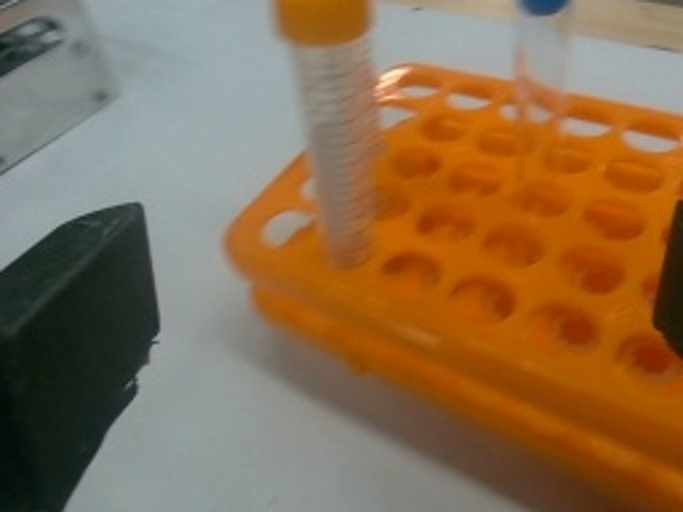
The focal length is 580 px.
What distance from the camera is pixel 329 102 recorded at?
133mm

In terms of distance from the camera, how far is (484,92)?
23.0 centimetres

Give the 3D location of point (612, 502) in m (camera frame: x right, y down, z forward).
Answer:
(0.077, 0.070, 0.163)

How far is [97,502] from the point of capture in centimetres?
18.7

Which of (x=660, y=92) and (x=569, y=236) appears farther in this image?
(x=660, y=92)

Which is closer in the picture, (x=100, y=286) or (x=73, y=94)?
(x=100, y=286)

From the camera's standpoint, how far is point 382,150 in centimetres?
20.8

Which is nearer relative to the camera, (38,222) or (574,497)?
(574,497)

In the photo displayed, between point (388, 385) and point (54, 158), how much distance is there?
23.5cm

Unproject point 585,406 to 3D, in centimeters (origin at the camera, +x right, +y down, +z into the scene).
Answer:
(5.8, 3.6, 13.7)

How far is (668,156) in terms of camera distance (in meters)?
0.186

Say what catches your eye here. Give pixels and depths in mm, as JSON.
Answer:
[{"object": "orange plastic rack", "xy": [545, 302], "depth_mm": 154}]

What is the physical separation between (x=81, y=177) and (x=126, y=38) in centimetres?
15.9

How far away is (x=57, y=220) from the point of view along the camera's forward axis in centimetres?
28.6

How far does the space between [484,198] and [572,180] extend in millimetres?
29

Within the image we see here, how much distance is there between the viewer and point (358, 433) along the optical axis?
18.9 centimetres

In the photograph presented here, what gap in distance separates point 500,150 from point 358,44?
98mm

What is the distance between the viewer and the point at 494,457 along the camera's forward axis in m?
0.177
